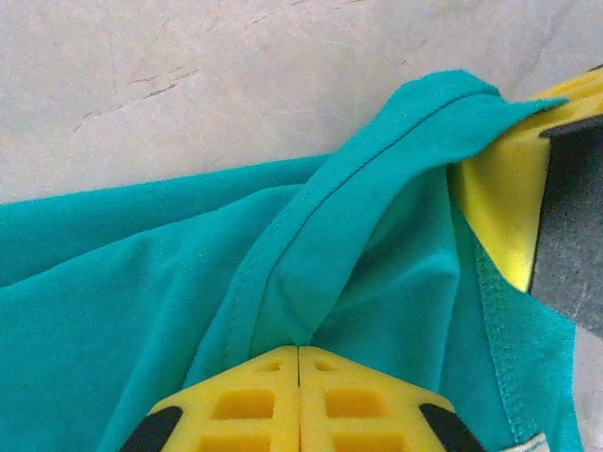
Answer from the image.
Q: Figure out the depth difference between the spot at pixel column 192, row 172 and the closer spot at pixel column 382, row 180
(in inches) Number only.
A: 1.0
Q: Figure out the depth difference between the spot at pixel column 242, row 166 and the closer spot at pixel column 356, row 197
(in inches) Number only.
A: 1.1
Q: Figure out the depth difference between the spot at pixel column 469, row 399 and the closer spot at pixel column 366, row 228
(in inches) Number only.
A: 1.6
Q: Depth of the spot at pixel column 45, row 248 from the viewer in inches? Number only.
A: 4.0
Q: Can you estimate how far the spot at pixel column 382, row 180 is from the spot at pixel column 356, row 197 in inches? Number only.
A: 0.3
